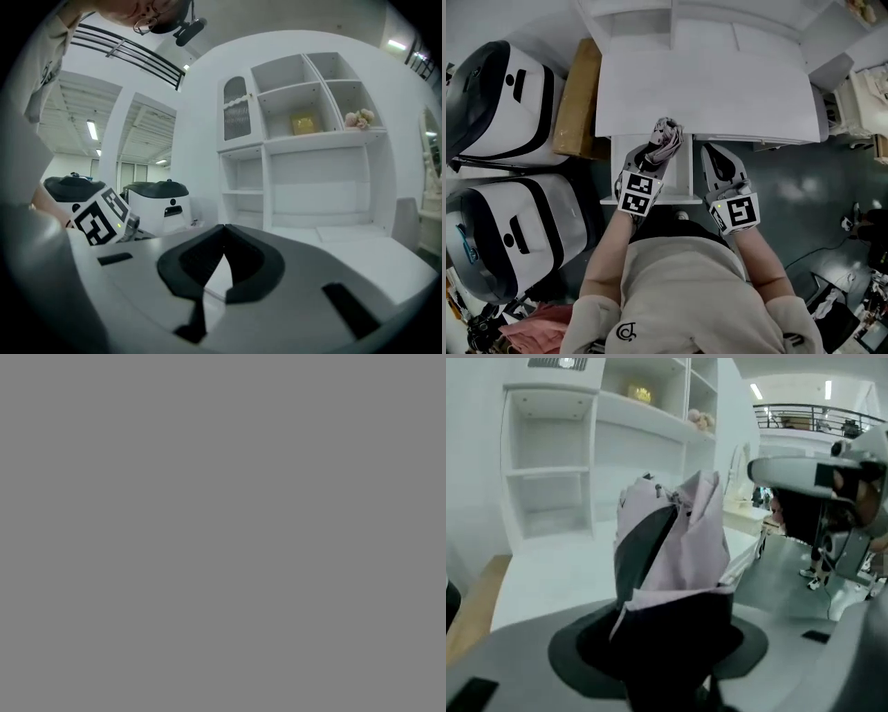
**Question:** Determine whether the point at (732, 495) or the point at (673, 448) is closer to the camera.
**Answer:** the point at (673, 448)

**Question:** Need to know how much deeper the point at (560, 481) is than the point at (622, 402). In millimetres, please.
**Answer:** 138 mm

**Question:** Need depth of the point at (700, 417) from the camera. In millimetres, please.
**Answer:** 557 mm

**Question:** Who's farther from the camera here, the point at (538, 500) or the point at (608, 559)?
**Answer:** the point at (538, 500)

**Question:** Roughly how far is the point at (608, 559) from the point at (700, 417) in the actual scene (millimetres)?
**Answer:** 763 mm

